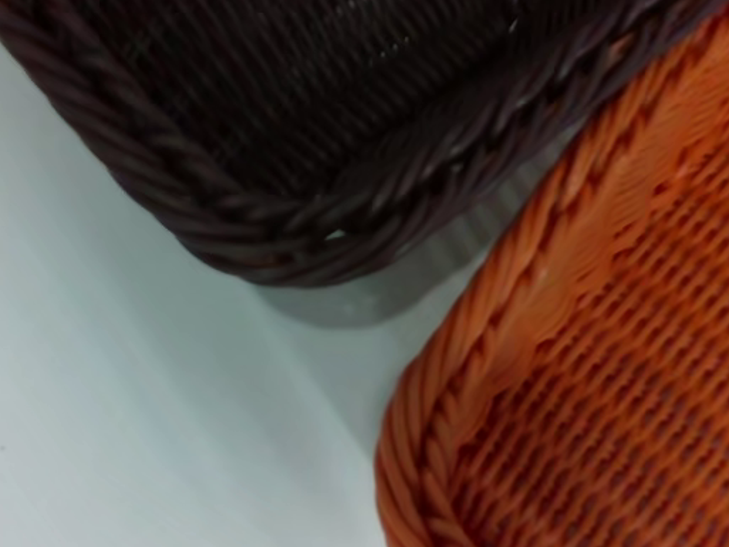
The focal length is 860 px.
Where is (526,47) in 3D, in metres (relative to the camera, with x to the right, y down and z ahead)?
(0.054, -0.075, 0.286)

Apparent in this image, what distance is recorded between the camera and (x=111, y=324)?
0.827 feet

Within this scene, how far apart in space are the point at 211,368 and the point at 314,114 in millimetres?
87

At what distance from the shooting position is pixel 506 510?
263 millimetres

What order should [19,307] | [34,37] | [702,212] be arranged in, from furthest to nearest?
1. [702,212]
2. [19,307]
3. [34,37]

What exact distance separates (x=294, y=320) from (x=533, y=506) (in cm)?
9.3

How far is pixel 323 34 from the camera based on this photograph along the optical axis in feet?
0.94

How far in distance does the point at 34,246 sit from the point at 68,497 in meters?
0.07

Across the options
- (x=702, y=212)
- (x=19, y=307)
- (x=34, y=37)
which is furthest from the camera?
(x=702, y=212)

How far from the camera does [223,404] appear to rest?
25.6cm

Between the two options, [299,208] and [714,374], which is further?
[714,374]

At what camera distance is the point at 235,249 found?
166 millimetres

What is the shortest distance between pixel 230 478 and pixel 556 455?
0.10 meters

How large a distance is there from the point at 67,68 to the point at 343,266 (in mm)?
65

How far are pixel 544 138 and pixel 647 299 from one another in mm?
119

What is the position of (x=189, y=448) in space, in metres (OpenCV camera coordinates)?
(-0.050, 0.050, 0.250)

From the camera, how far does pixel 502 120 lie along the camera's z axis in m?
0.19

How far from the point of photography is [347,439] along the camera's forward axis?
0.863ft

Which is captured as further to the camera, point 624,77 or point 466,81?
point 466,81

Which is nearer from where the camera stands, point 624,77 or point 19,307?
point 624,77

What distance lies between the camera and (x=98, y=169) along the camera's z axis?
262mm

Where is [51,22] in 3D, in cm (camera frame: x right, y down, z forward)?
(-6.0, -4.8, 16.7)

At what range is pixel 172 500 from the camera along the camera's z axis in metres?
0.25
